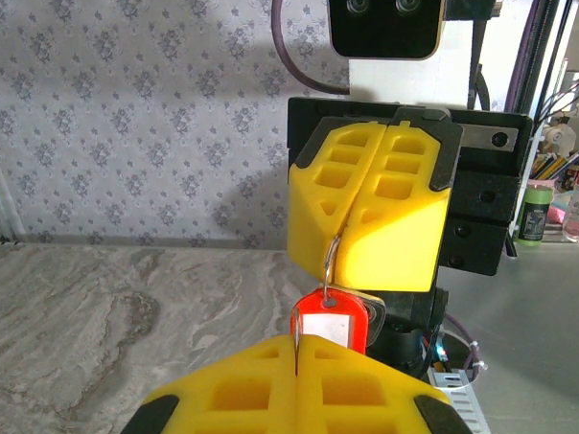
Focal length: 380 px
Input: Distance from camera to the thin silver key @ x=296, y=344: does it exceed 2 inches? (yes/no)
Output: Yes
Input: Determine whether the point at x=451, y=206 is located at a distance greater than 5 inches from the camera. (yes/no)
Output: Yes
Input: I need to know which of the point at x=6, y=190 and the point at x=544, y=352 is farther from the camera.
Output: The point at x=6, y=190
Input: camera to the point at x=276, y=311 longer than camera to the point at x=184, y=216? (yes/no)
Output: No
Input: distance camera the point at x=3, y=77
Give it in inches.
Output: 26.8 inches
Input: What's the 3D distance the point at x=544, y=352 to the thin silver key @ x=296, y=344? Give it in inches.
Output: 21.0 inches
